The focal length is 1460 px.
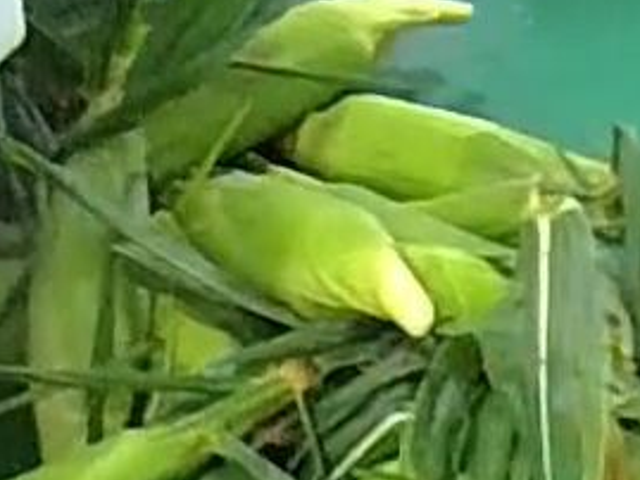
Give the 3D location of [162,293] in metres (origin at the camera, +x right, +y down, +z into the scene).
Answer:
(-0.076, 0.026, 0.713)

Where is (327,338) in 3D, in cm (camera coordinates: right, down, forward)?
(0.4, 4.5, 67.3)

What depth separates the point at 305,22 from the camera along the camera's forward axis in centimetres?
91.1

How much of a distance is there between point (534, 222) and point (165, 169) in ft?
0.857

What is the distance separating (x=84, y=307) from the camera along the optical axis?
727mm

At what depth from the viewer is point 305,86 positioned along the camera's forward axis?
2.833 ft

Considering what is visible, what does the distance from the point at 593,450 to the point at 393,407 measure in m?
0.130

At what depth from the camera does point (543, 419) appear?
562mm

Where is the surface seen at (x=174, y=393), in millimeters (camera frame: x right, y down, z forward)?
(-65, 69, 665)

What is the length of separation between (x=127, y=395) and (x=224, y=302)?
0.071 metres

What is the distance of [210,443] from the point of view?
627 mm

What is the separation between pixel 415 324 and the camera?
618mm

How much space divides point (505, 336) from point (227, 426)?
0.129 meters

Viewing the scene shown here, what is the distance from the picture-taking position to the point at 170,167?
0.839 meters

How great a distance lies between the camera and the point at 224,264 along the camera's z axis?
0.722 metres

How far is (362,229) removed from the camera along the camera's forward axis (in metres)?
0.665
